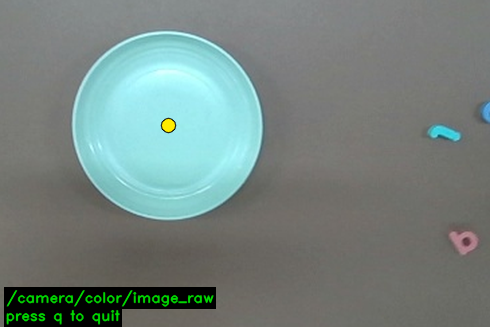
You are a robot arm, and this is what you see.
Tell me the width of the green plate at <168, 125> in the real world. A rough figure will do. 0.20 m
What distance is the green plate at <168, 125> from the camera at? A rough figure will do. 0.56 m
